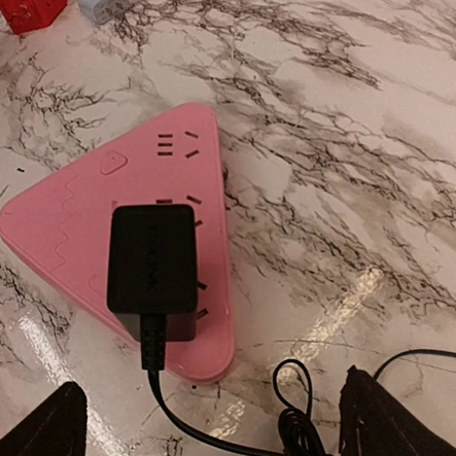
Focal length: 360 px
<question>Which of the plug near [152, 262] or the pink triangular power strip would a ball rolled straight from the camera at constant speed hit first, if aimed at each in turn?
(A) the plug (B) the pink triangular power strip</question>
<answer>(A) the plug</answer>
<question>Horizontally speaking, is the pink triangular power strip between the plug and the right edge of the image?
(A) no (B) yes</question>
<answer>(A) no</answer>
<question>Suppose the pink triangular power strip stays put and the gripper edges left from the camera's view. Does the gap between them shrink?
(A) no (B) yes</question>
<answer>(B) yes</answer>
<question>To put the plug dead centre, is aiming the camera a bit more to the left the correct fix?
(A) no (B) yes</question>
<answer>(B) yes</answer>
